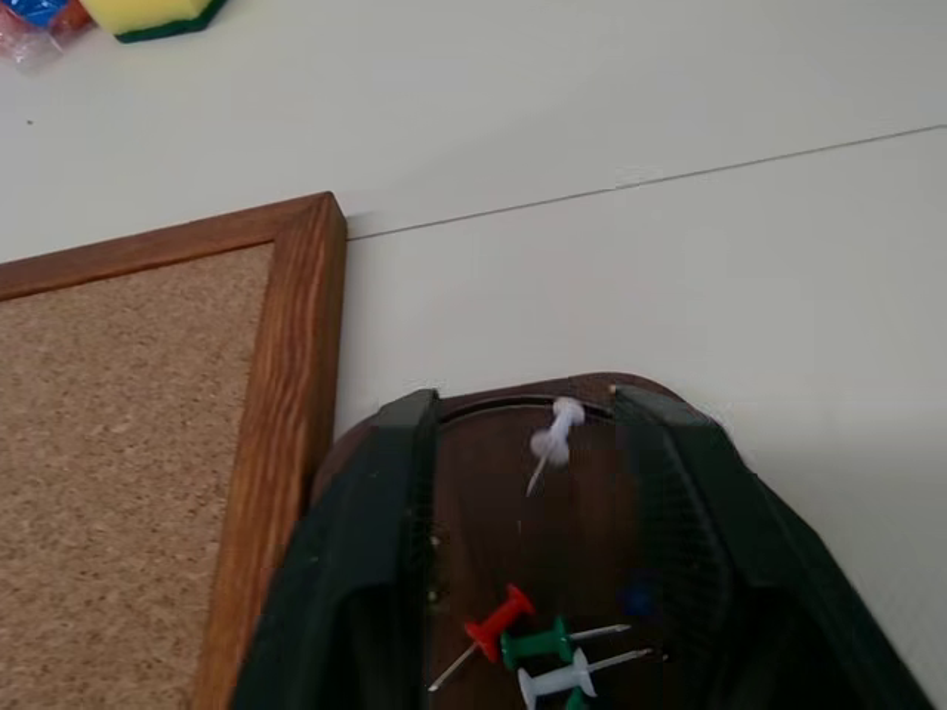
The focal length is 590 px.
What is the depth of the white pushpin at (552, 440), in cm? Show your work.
Actual span ≈ 2.2 cm
Edge pixels: (534, 487), (570, 398)
Span in the image = √((570 − 534)² + (487 − 398)²) = 96 px
Depth = focal length × actual span ÷ span in the image = 590 × 2.2 ÷ 96 = 13.5 cm
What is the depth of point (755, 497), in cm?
6.5
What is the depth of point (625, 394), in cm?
9.9
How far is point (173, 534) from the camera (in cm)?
14.0
